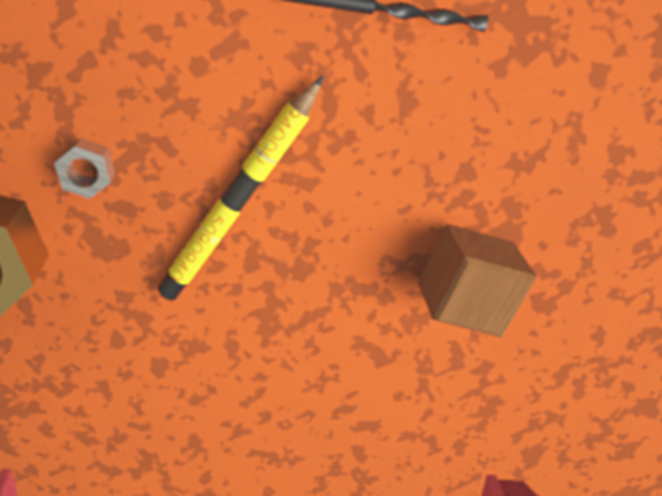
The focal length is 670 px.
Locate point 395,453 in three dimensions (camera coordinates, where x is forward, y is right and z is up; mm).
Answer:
(296, 27, -88)

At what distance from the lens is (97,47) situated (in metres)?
0.199

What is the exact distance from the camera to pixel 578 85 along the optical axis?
0.222m

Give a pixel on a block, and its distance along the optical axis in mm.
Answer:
(475,281), 224 mm

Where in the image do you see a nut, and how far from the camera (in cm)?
(75, 178), 21.5 cm

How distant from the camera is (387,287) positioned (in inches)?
9.98

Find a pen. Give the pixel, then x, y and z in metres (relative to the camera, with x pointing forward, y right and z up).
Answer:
(239,191), at (0.219, -0.030, 0.019)

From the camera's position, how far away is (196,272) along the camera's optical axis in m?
0.242

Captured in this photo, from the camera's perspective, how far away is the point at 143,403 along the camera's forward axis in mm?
270

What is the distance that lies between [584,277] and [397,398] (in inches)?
3.38

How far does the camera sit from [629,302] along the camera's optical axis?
0.877 feet

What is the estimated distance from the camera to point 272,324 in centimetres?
25.7

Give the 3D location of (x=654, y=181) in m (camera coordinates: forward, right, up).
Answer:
(0.242, 0.110, 0.023)

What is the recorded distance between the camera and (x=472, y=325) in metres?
0.233
